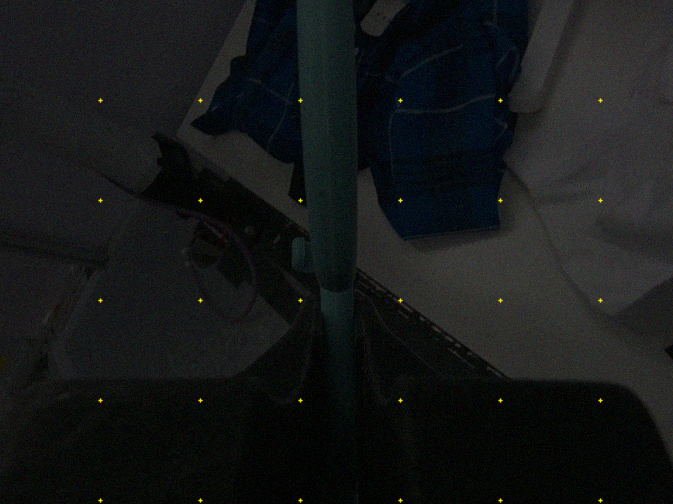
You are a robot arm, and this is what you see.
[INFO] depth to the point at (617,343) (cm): 33.7
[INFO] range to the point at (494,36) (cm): 38.7
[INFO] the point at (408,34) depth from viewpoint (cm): 38.8
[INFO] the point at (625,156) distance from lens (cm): 35.6
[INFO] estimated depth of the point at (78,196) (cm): 76.9
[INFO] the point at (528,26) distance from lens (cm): 42.5
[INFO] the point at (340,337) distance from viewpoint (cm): 10.3
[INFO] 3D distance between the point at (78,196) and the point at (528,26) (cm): 78.3
